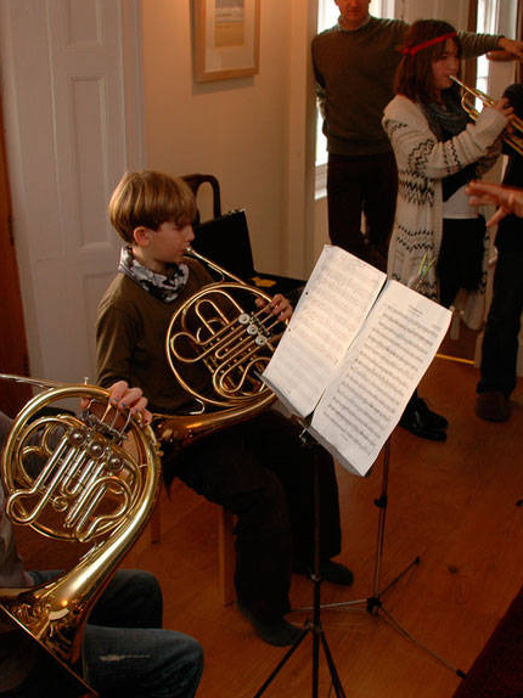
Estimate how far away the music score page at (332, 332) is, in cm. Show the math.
Opposite edges: (363, 261), (287, 412)
Actual size ≈ 32.1 cm
Size in pixels = √((363 - 287)² + (412 - 261)²) = 169 px
Focal length ≈ 850 px
Distance from the camera = focal length × actual size / size in pixels = 850 × 32.1 / 169 = 161.4 cm
